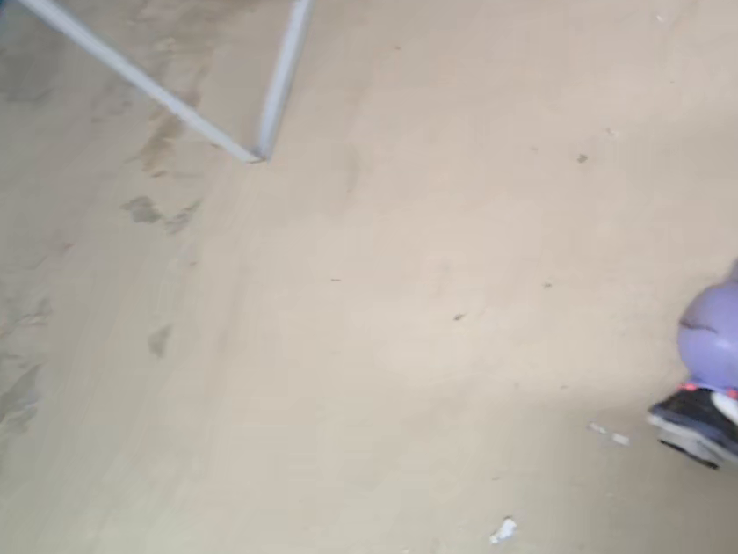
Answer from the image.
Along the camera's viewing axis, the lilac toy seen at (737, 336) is 6 inches out.
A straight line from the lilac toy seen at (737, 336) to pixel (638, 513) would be 3 inches long.
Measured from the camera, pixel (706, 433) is 6 inches away.
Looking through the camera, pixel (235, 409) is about 12 inches away.
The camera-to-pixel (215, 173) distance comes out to 15 inches.
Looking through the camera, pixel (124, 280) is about 16 inches away.
